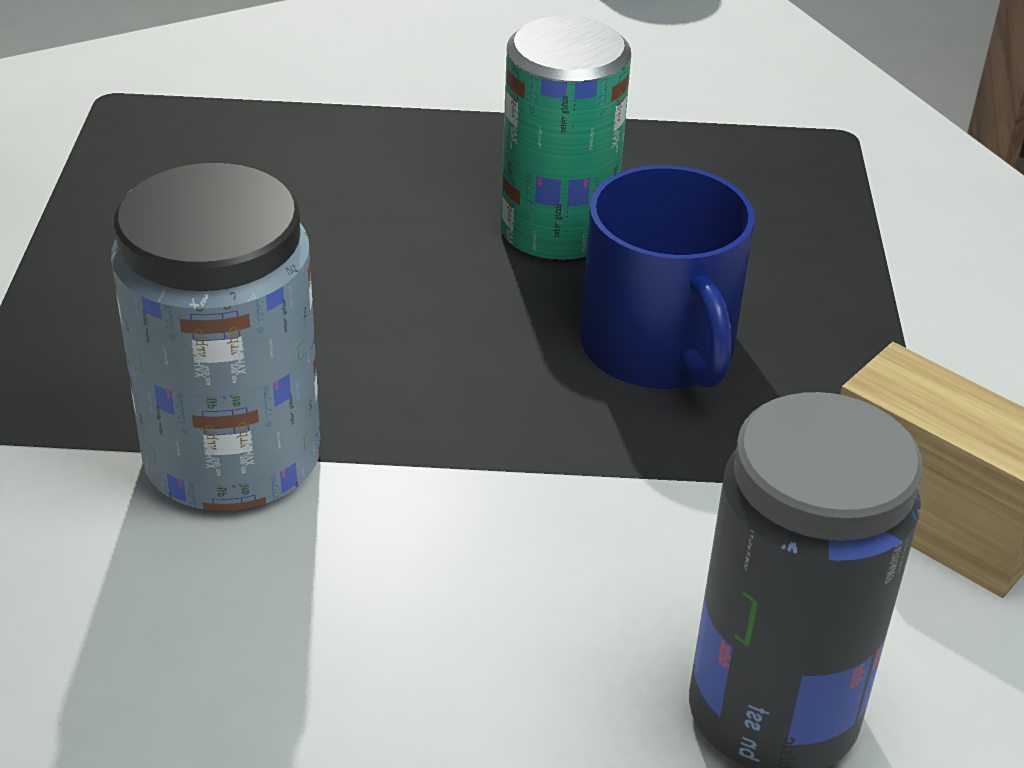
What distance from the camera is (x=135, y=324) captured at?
0.696m

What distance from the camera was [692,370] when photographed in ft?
2.668

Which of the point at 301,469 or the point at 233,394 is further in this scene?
the point at 301,469

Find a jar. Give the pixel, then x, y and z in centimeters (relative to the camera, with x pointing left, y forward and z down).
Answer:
[218,334], at (12.3, 68.5, -2.1)

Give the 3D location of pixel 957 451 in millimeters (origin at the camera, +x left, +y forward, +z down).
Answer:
(-194, 710, 29)

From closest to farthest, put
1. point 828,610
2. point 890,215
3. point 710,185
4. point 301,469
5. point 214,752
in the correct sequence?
point 828,610 → point 214,752 → point 301,469 → point 710,185 → point 890,215

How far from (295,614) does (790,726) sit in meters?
0.221

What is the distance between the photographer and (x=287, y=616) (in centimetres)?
71.3

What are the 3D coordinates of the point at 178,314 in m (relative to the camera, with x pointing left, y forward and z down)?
(0.138, 0.678, -0.029)

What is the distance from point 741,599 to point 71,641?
0.291 meters

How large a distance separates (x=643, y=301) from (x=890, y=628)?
199 millimetres

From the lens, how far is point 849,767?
0.662 metres

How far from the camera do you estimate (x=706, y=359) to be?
0.832 metres

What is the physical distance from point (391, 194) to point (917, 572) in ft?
1.280

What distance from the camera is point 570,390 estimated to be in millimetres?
834

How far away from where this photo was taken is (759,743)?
0.641m

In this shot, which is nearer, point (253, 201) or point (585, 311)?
point (253, 201)

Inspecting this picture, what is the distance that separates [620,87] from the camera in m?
0.857
